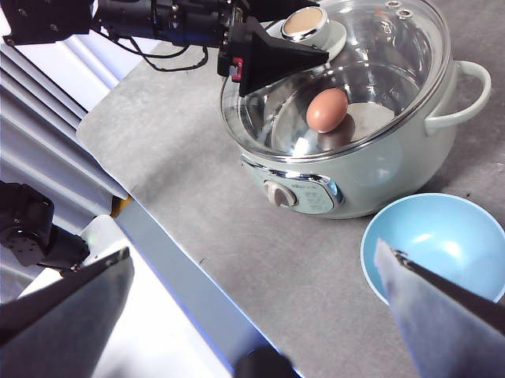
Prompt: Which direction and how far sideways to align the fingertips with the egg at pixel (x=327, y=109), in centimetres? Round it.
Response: Right 8 centimetres.

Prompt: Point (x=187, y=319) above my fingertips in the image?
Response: No.

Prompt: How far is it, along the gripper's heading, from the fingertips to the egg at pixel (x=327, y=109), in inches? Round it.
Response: 12 inches.

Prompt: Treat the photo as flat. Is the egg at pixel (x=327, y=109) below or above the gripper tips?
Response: Above.

